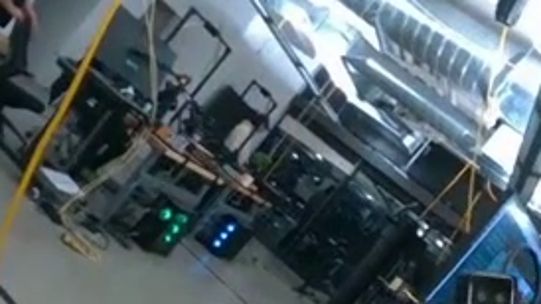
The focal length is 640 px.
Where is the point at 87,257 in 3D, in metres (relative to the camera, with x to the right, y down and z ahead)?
(-1.206, 0.701, 4.166)

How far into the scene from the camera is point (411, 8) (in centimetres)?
506.8

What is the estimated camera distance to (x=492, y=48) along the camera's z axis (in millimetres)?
4821

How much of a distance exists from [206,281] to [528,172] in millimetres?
2769

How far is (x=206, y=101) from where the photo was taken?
211.47 inches

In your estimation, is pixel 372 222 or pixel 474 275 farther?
pixel 372 222

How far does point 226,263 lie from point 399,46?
7.843 feet

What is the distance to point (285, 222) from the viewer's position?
5498 millimetres

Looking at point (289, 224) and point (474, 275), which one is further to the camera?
point (289, 224)

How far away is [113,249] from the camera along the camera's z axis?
474.2cm

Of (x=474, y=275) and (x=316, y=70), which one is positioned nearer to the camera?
(x=474, y=275)

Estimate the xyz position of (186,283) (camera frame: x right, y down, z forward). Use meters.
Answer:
(-0.688, 1.080, 5.156)

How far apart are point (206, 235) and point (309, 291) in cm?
103.5

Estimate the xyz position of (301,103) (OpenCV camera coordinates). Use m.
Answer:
(0.262, -0.400, 5.572)

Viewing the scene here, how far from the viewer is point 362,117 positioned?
5458mm

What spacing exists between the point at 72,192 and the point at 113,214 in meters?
0.552

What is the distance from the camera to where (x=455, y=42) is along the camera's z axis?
16.029ft

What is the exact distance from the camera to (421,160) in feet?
17.317

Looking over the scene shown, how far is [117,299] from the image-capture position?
3.888m

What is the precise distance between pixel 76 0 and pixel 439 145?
3172 millimetres

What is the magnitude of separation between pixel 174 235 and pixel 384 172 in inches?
72.36
